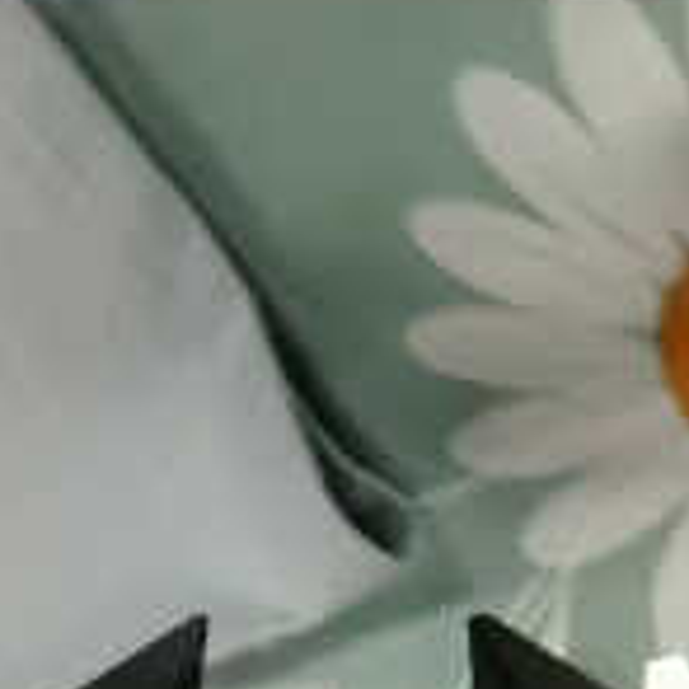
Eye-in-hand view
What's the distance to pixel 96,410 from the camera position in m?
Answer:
0.244
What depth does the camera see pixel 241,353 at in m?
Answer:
0.214
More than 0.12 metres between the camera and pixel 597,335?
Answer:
Yes.
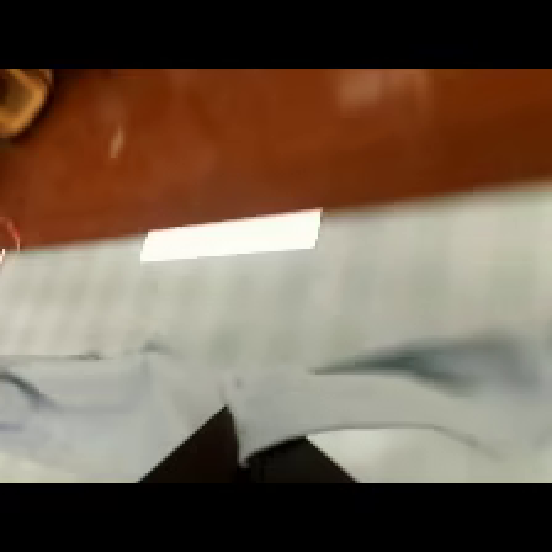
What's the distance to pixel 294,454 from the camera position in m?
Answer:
0.146
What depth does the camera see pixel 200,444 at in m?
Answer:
0.153
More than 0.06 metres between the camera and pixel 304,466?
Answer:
Yes.
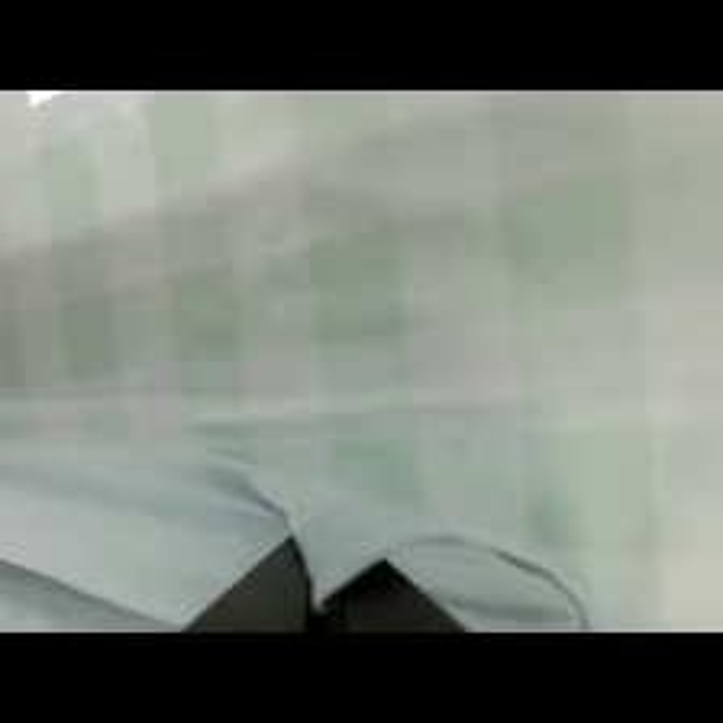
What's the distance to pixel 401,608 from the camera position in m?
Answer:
0.140
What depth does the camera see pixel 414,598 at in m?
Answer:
0.145
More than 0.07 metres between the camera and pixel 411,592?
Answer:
Yes.
